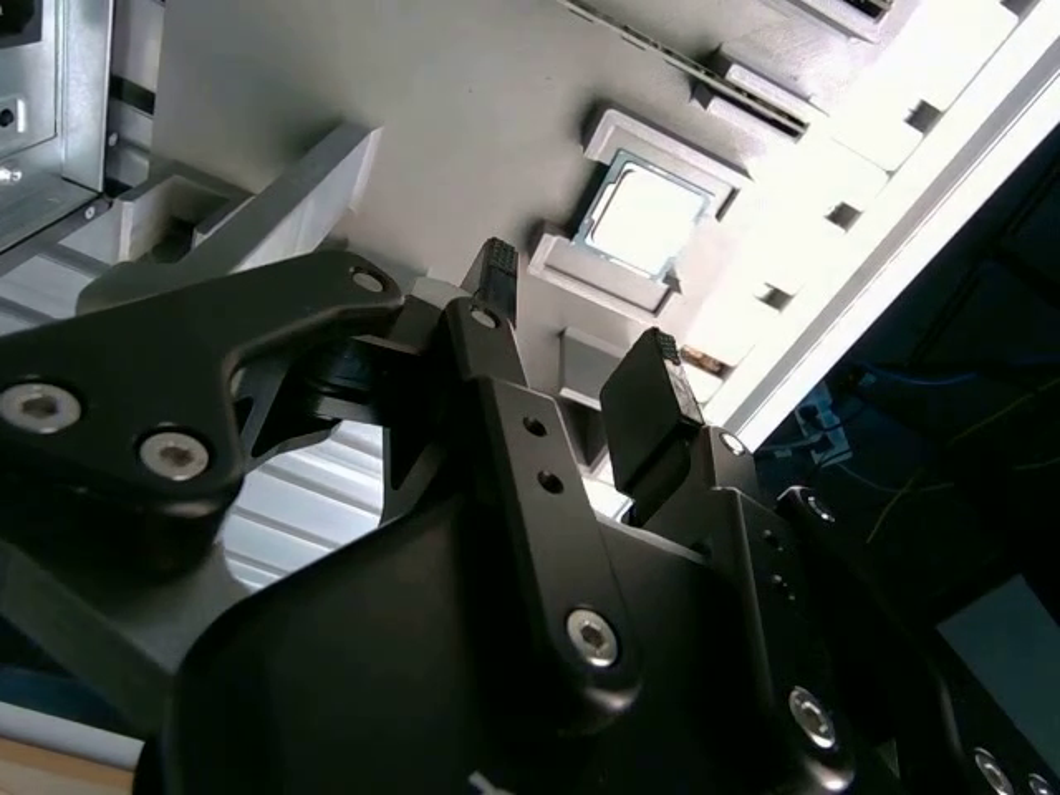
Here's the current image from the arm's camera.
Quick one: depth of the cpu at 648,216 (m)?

0.232 m

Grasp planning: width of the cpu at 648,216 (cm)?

3.7 cm

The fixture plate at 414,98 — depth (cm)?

22.5 cm

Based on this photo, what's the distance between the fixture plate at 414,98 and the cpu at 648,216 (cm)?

9.1 cm

